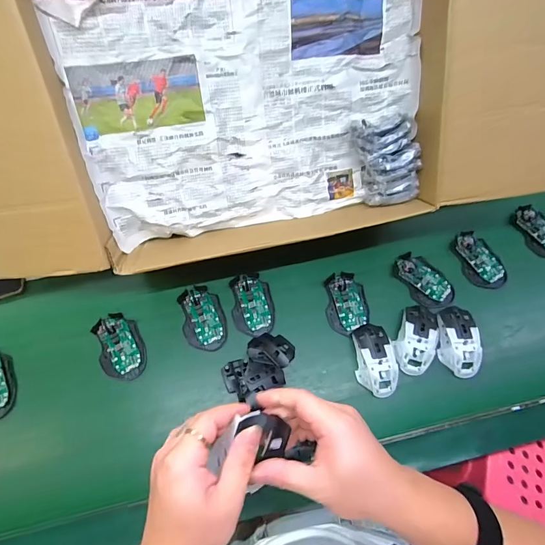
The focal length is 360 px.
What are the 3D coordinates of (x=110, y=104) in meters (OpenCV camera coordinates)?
(-0.224, -0.232, 0.502)

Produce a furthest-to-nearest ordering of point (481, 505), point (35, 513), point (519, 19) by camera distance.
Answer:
point (35, 513), point (519, 19), point (481, 505)

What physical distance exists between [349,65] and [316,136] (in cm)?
10.8

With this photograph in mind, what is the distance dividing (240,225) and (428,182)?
307mm

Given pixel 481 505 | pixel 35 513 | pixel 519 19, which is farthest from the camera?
pixel 35 513

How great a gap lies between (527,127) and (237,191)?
0.427 meters

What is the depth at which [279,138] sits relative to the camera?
1.920ft

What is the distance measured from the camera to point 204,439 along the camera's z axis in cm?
29.4

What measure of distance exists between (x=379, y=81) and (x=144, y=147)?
36.8 centimetres

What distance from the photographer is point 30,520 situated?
20.73 inches

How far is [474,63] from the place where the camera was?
1.605ft

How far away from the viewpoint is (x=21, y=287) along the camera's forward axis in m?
0.631

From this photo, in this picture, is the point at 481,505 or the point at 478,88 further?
the point at 478,88

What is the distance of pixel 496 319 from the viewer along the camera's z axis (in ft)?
2.127

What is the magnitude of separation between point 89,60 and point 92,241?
0.773 ft

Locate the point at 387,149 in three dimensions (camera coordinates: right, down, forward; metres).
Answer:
(0.173, -0.184, 0.555)

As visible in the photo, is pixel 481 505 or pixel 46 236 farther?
pixel 46 236

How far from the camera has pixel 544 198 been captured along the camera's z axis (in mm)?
708

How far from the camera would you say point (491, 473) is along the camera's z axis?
0.795 meters

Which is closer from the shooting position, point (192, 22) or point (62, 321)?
point (192, 22)

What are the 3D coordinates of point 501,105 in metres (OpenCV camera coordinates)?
(0.316, -0.230, 0.515)

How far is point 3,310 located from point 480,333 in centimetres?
81.6

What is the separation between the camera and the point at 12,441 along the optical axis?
1.799 feet
